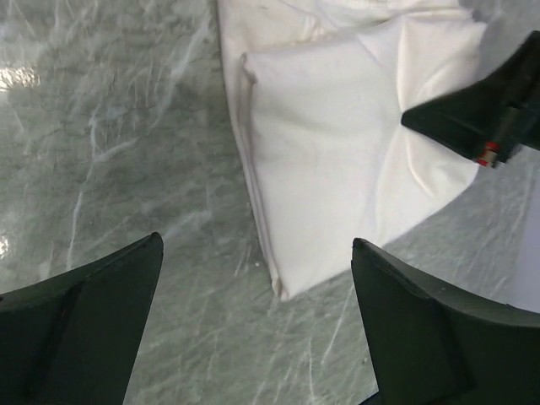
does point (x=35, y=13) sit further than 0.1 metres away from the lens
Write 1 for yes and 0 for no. 1
